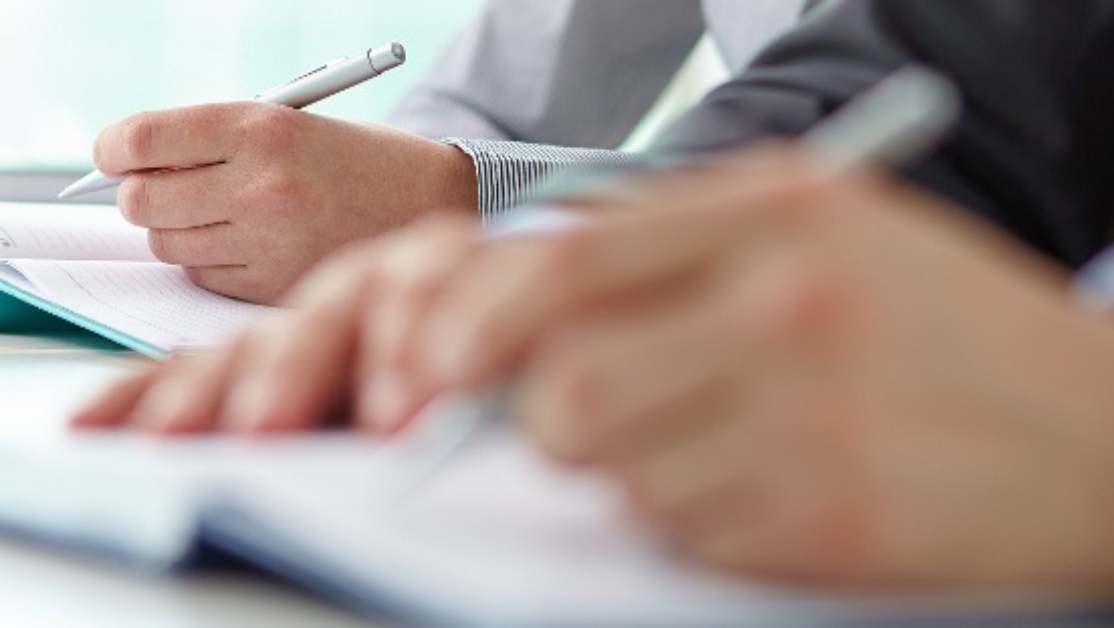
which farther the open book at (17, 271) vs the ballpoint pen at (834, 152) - The open book.
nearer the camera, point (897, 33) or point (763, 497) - Point (763, 497).
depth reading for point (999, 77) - 0.892 m.
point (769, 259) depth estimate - 0.569 m.
